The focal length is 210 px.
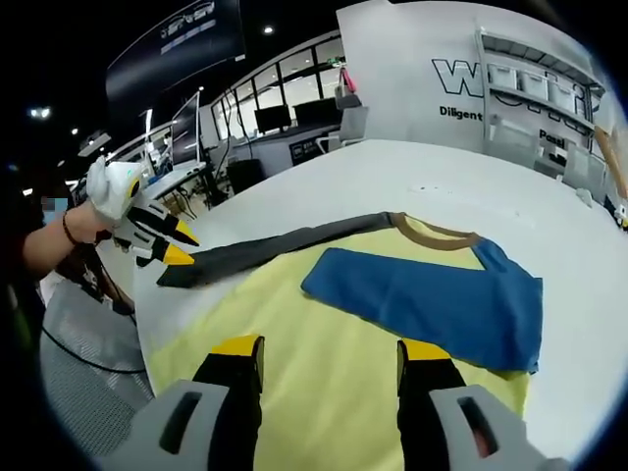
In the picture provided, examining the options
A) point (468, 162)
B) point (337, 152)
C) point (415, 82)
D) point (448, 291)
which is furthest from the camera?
point (415, 82)

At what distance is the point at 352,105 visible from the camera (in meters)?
2.083

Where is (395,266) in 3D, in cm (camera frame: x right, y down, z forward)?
(8.5, 2.5, 24.0)

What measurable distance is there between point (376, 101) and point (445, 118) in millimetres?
916

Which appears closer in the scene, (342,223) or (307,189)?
(342,223)

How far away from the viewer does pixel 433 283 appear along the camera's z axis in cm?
20.8

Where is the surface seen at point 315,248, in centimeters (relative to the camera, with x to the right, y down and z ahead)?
(-1.4, 0.4, 29.6)

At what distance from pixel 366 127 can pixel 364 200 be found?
71.50 inches

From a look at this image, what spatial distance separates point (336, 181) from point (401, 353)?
491 millimetres

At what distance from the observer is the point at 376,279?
230 mm

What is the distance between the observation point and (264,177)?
7.977ft

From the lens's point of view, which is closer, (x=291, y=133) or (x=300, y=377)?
(x=300, y=377)

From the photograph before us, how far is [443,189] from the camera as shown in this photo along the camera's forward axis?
15.72 inches

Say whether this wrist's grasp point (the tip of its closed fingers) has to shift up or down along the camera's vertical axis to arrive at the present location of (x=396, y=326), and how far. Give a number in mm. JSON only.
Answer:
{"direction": "down", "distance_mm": 21}

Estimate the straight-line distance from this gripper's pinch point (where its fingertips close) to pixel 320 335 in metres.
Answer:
0.070

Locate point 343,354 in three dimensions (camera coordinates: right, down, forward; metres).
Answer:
(0.017, 0.098, 0.168)

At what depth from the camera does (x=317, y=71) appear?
2783mm

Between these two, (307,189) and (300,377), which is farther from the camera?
(307,189)

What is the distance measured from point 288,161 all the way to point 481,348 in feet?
7.433

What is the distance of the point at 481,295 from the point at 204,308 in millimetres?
342

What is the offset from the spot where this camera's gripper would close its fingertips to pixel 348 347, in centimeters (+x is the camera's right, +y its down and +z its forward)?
(1.0, 3.8, 4.5)

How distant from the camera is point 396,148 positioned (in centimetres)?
77.0

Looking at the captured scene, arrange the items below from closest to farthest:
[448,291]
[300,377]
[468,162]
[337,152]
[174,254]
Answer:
[300,377] → [448,291] → [174,254] → [468,162] → [337,152]

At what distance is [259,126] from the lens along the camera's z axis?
2393 mm

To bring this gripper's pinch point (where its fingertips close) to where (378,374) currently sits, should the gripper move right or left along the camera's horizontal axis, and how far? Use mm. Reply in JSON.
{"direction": "right", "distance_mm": 33}

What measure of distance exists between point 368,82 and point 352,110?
2.278 feet

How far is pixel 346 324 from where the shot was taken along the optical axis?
193 mm
